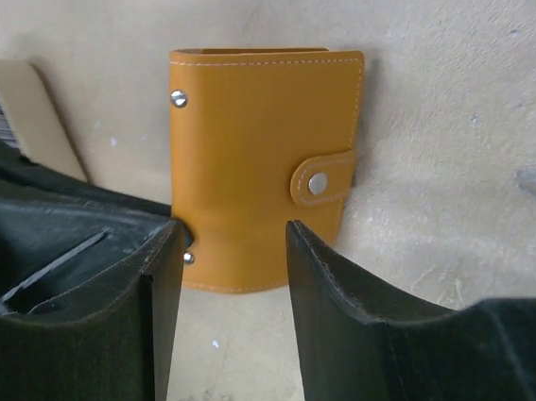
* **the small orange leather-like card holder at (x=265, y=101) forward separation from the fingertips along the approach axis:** 0.04 m.
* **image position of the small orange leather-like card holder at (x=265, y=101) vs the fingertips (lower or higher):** Higher.
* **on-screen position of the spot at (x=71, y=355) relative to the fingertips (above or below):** Below.
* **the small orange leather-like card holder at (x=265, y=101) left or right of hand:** Right.
